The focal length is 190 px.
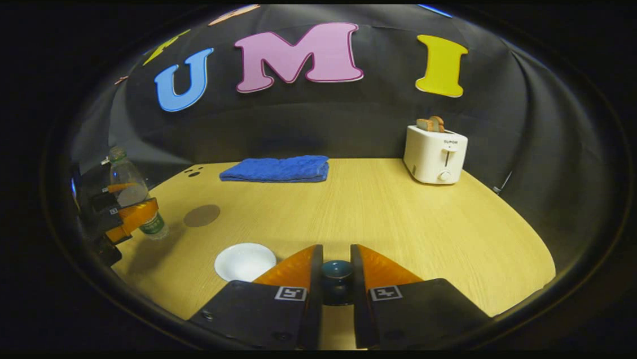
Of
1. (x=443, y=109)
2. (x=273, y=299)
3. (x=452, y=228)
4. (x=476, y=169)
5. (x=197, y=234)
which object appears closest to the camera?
(x=273, y=299)

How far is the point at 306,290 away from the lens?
71 mm

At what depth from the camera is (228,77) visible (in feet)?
1.485

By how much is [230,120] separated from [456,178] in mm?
757

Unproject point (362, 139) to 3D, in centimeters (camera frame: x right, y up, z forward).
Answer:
(14.9, 15.5, 59.2)

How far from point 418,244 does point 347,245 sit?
11.8cm

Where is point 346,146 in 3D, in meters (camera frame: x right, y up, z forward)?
(0.097, 0.133, 0.615)

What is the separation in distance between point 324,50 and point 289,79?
0.145 meters

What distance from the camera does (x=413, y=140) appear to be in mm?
472

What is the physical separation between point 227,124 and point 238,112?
77 mm

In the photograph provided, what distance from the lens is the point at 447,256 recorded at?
20.0 centimetres

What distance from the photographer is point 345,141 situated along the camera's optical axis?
603 millimetres

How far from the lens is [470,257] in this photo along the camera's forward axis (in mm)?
182

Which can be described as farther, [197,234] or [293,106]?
[293,106]

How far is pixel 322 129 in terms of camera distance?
22.82 inches

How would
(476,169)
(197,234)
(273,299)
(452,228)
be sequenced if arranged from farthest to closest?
(476,169)
(197,234)
(452,228)
(273,299)

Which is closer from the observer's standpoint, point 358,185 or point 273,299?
point 273,299

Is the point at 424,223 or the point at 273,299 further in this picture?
the point at 424,223

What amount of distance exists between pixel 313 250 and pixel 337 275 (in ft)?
0.112

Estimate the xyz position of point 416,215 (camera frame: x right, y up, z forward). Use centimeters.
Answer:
(19.2, -8.1, 31.2)

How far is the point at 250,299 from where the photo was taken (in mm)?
59

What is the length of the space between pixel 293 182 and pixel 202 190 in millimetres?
320

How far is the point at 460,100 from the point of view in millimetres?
411
